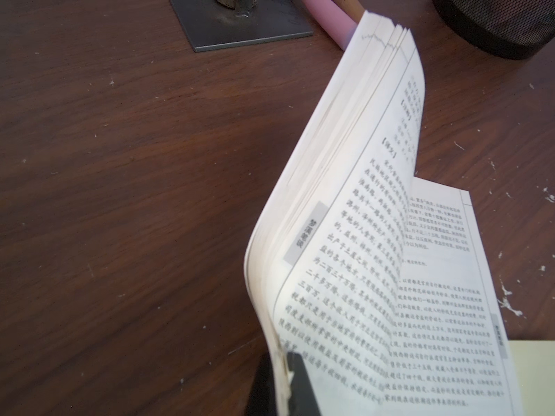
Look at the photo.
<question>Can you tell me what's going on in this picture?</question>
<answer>A gripper at the bottom edge is at a book with Chinese text, whose pages are standing partly upright over a dark brown table.</answer>
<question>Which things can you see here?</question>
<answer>I can see an open book, a dark flat metal plate, a pink rod-like object, a black mesh container and a pale yellow piece of paper on a table.</answer>
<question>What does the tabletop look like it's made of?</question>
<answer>It looks like dark brown wood, or a surface with a wood-grain finish.</answer>
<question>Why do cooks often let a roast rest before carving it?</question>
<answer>Resting helps the meat hold on to its juices, so less runs out when it's cut.</answer>
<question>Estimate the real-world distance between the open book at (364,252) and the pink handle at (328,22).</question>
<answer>approx 0.269 m</answer>
